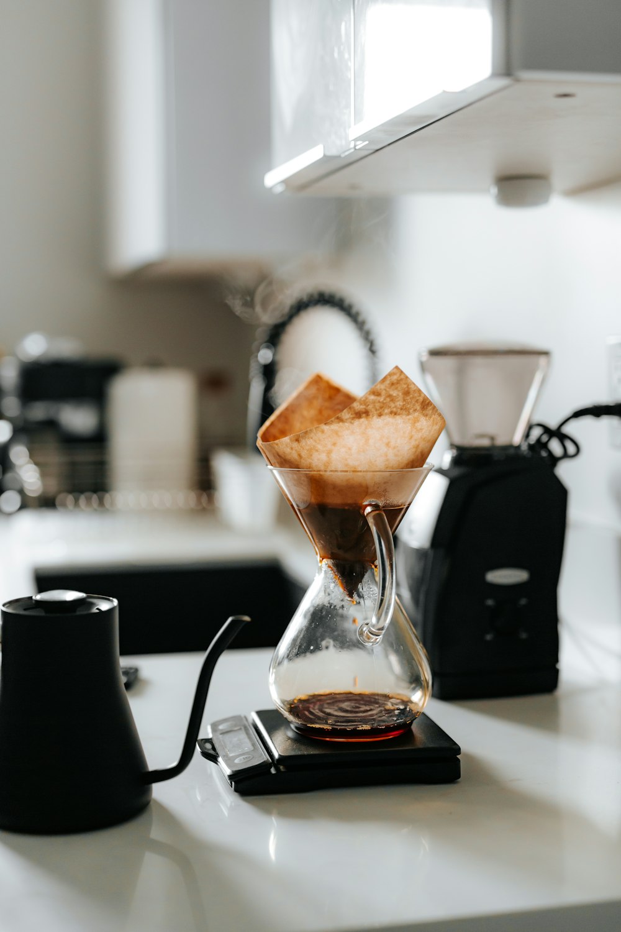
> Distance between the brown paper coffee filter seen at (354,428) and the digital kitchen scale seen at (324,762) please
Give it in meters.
0.27 m
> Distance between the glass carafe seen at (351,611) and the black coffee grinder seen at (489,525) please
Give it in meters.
0.27 m
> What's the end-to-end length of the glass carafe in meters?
0.22 m
